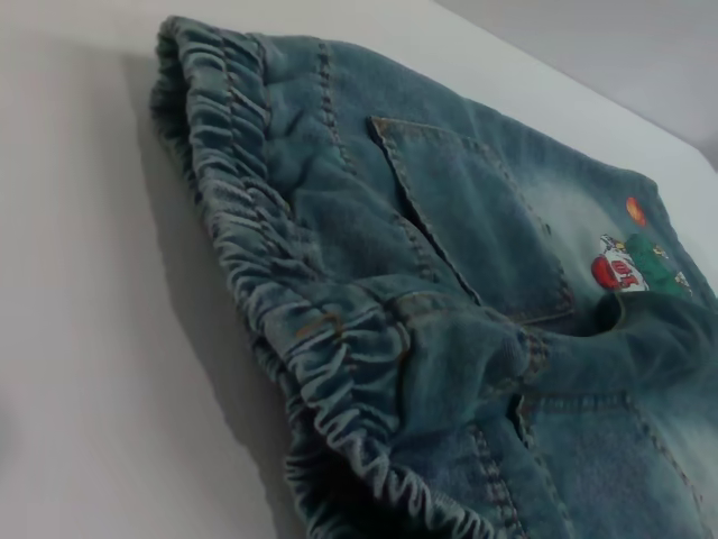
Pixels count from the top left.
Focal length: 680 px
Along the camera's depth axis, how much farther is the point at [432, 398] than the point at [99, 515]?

approximately 2 inches

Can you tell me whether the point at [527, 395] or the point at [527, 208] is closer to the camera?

the point at [527, 395]

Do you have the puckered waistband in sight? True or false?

true

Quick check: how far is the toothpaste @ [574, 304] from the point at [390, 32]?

no toothpaste visible

